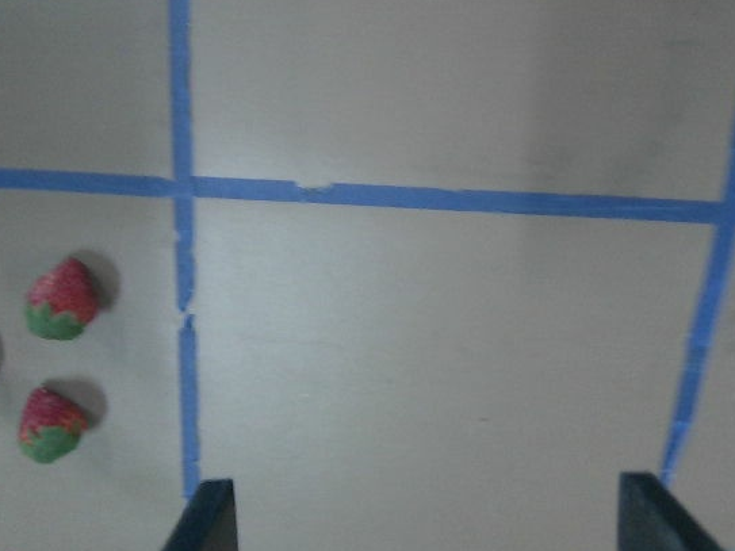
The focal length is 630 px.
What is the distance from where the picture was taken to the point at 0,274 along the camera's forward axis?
1.055ft

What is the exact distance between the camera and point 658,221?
0.272 meters

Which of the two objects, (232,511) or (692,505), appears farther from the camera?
(692,505)

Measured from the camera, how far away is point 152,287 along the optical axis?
1.025ft

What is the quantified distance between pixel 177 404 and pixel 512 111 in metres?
0.220

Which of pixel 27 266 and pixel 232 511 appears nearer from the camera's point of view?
pixel 232 511

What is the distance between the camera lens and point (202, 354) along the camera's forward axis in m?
0.319

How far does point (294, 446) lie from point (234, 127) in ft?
0.533

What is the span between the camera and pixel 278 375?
0.317 m

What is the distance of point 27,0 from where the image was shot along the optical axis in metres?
0.280

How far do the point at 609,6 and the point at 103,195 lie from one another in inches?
9.47

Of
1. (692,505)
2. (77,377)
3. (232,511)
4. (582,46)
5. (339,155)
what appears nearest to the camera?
(232,511)

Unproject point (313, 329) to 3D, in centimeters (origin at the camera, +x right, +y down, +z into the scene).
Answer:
(-2.6, 2.6, 30.8)

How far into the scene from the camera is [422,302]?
11.68 inches

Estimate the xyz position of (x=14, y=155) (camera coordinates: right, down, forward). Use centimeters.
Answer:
(-16.9, -5.8, 30.2)

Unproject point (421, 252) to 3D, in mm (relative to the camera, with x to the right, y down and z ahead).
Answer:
(25, -11, 290)

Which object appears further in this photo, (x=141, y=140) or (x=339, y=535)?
(x=339, y=535)

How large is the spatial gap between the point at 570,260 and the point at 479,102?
8.2 cm

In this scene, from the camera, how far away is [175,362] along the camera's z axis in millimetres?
323

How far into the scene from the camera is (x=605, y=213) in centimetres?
27.4

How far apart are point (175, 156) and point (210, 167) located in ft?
0.057

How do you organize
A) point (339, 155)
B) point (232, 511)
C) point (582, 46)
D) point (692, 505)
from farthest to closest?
point (692, 505) > point (339, 155) > point (582, 46) > point (232, 511)

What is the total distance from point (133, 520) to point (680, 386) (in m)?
0.296
